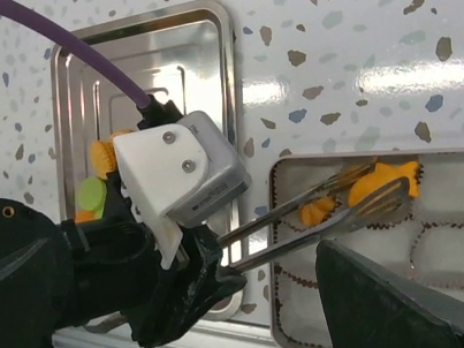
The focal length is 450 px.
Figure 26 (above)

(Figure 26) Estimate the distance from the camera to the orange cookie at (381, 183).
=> Depth: 15.6in.
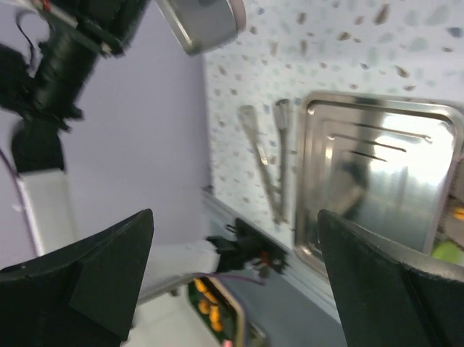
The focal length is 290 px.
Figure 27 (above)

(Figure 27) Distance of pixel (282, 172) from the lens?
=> Looks like 23.7in.
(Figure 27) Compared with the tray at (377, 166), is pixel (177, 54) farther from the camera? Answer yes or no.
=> Yes
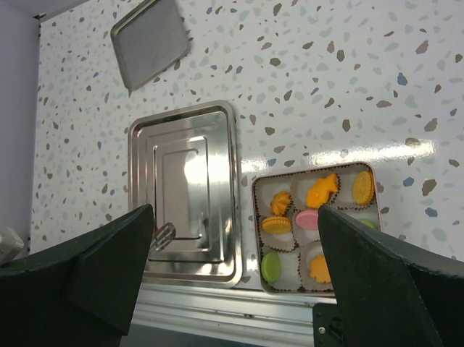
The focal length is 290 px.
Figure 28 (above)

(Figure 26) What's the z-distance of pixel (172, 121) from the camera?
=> Roughly 8.5in.
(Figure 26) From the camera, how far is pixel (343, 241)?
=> About 16.5in from the camera.
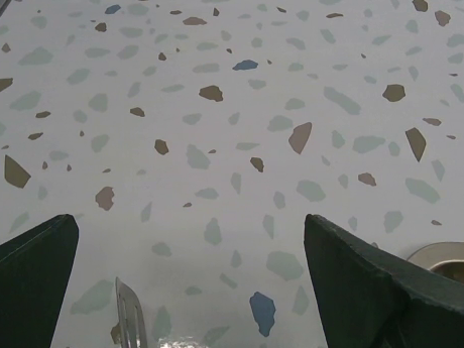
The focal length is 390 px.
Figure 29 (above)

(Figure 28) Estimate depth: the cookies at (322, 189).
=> Maybe 16.9in.
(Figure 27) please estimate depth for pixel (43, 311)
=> Maybe 2.6in.
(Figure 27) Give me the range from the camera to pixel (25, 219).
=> Approximately 15.6in.
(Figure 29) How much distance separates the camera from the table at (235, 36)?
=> The camera is 12.7in from the table at (235, 36).
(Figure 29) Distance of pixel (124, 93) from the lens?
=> Estimated at 11.4in.
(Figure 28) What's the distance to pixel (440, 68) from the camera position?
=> Maybe 16.0in.
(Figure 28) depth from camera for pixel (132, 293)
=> The depth is 4.7in.
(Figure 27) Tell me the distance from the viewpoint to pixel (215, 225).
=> 37.1in or so.
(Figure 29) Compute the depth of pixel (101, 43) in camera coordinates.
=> The camera is 12.7in from pixel (101, 43).
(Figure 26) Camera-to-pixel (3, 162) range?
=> It's 25.2in away.
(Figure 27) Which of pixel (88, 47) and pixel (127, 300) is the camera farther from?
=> Pixel (88, 47) is the more distant one.
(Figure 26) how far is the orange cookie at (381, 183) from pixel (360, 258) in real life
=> My estimate is 11.3in.
